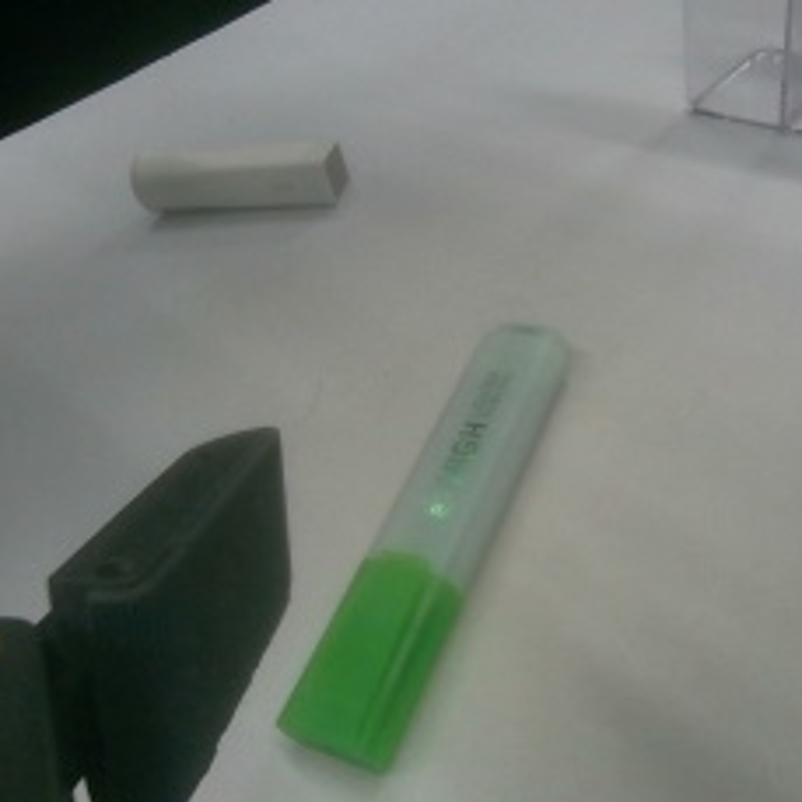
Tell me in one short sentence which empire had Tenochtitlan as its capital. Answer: Tenochtitlan was the capital of the Aztec Empire.
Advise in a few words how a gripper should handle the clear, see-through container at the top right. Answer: grip gently to avoid cracking it
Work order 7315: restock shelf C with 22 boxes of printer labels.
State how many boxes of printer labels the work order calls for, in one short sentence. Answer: The work order calls for 22 boxes of printer labels.
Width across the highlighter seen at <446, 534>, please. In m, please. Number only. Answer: 0.023
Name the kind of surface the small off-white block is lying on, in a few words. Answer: a white tabletop
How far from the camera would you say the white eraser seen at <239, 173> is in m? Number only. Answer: 0.303
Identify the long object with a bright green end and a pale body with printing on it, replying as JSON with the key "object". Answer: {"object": "highlighter"}
